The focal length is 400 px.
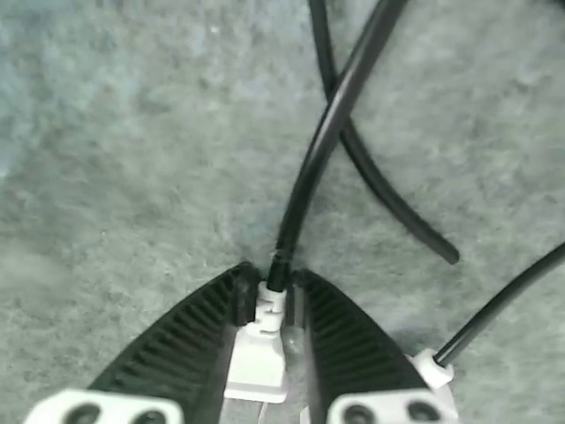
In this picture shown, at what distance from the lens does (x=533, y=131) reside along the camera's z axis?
0.315 feet

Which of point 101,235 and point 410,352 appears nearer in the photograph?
point 101,235

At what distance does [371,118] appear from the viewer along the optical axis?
0.095 metres

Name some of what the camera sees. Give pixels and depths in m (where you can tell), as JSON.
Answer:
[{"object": "black cord", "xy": [335, 133]}, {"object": "white plug", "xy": [258, 352], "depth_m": 0.123}, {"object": "grey mat", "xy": [105, 133], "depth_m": 0.097}]

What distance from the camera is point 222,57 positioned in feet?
0.288

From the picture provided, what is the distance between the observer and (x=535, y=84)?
91mm

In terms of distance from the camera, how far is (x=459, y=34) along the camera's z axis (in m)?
0.086

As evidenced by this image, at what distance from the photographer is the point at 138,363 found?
0.085m

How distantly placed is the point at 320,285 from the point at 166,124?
0.193 ft

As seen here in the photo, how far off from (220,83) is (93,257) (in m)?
0.063

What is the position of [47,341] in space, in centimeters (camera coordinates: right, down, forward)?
(-8.0, 4.2, 13.1)

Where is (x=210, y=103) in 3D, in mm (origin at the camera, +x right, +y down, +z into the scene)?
(-19, -25, 93)

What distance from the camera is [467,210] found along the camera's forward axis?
10.6 centimetres

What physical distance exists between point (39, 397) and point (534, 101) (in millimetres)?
182

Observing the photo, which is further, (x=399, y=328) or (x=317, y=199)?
(x=399, y=328)

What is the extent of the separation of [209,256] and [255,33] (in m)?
0.061

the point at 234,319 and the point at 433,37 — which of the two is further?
the point at 234,319

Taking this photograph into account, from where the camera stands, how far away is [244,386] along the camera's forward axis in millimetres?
126
